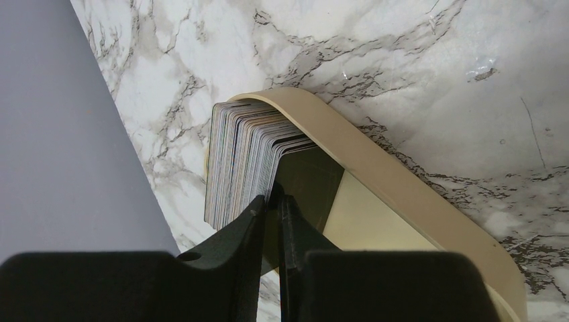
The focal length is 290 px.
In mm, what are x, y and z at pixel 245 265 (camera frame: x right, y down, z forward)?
(-11, 25, 73)

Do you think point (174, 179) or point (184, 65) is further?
point (174, 179)

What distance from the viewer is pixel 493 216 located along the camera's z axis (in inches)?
5.54

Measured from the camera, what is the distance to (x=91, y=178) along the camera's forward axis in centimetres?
34.9

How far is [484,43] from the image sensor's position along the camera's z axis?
121 mm

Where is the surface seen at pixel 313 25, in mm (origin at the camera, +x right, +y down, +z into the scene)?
(15, -78, 163)

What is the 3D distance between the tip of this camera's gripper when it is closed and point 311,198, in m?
0.03

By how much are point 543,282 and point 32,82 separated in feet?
1.54

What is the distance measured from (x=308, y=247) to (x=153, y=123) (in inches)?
10.78

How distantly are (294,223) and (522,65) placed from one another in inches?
4.38

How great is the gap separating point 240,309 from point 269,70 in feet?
0.52

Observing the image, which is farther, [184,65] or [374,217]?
[184,65]

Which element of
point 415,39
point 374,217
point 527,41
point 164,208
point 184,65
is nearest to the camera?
point 527,41

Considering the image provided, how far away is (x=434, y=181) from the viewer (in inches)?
6.00

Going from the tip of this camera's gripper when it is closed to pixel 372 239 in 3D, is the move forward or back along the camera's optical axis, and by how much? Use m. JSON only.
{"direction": "forward", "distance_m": 0.035}

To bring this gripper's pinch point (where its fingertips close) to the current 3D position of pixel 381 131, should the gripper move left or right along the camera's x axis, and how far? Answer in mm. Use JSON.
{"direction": "right", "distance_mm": 59}

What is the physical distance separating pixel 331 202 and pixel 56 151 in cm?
32.5

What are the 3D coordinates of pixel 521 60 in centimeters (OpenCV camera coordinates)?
(9.4, -4.2, 11.6)

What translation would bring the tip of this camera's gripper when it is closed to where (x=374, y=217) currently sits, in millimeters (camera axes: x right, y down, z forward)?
(61, 14, 30)

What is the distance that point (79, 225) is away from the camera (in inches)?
13.18

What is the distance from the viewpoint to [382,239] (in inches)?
7.10

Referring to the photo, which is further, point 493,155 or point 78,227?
point 78,227

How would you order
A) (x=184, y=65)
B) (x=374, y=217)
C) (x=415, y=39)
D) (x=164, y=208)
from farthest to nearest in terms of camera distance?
(x=164, y=208), (x=184, y=65), (x=374, y=217), (x=415, y=39)

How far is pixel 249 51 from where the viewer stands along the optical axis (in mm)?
196

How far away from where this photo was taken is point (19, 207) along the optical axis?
0.983ft

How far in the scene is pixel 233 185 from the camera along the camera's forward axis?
0.526 ft

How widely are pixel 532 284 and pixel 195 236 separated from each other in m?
0.30
